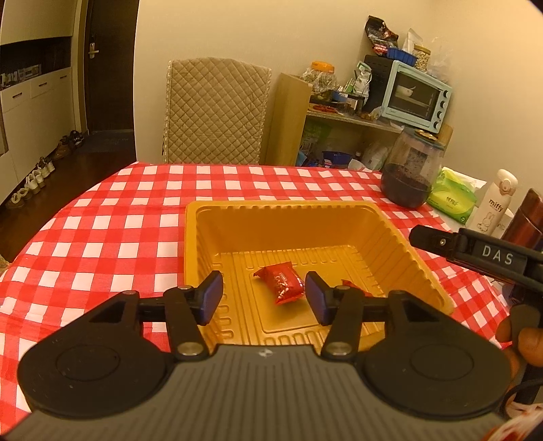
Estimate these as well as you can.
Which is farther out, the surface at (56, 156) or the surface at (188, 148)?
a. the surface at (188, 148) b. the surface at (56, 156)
b. the surface at (56, 156)
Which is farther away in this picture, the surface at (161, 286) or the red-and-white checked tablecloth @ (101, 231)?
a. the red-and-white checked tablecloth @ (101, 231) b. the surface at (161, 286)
a. the red-and-white checked tablecloth @ (101, 231)
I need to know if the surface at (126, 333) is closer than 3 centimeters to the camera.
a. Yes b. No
b. No
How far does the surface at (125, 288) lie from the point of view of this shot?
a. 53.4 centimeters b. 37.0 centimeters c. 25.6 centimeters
c. 25.6 centimeters
